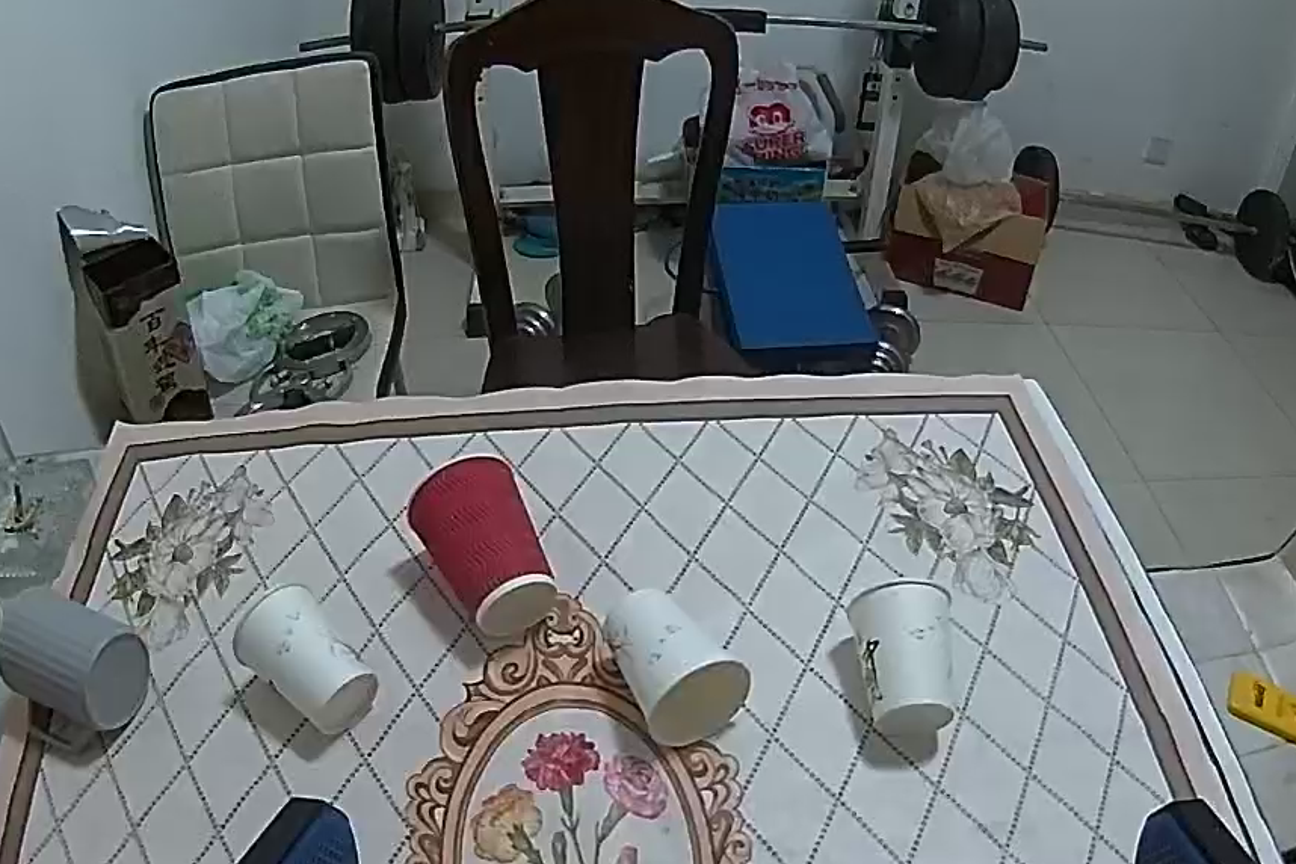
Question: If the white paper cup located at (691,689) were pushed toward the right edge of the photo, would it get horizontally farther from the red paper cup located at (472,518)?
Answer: yes

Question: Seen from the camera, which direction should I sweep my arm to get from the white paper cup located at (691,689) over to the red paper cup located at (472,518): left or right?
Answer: left

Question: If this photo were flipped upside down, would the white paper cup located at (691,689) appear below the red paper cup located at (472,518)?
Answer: no

